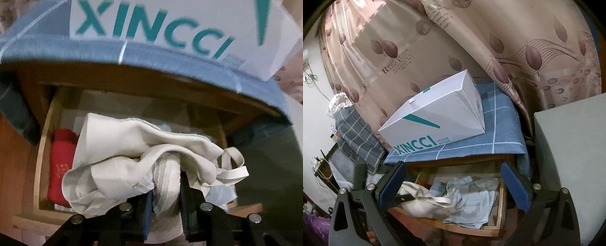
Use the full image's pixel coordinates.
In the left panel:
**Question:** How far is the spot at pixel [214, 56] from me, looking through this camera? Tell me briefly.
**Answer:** 0.162 meters from the camera.

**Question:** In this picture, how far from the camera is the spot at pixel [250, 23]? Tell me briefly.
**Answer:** 0.115 meters or so.

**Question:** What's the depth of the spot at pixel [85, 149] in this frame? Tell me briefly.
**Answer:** Maybe 0.078 meters.

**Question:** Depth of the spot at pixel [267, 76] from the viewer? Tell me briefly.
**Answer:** Around 0.192 meters.

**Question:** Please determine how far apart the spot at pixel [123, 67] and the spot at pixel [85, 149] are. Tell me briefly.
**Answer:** 0.078 meters or so.

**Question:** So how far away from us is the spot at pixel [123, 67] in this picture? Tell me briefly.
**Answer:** Roughly 0.127 meters from the viewpoint.

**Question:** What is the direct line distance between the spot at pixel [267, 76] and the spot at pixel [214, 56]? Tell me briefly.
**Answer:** Around 0.111 meters.

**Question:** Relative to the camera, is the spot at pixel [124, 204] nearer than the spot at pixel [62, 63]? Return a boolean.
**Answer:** true

